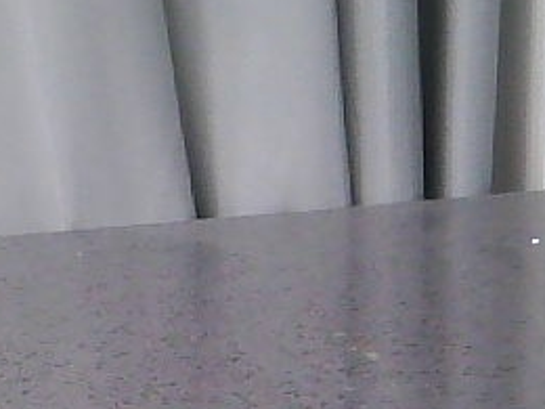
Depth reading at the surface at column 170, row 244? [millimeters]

669

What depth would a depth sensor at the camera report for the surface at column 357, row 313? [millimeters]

522

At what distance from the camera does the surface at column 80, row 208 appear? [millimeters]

720

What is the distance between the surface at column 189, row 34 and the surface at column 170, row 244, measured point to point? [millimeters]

150

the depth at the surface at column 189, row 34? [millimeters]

717

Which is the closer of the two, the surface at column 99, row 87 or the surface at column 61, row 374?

surface at column 61, row 374

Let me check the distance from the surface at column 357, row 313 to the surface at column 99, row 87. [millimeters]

276

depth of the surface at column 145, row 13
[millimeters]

699

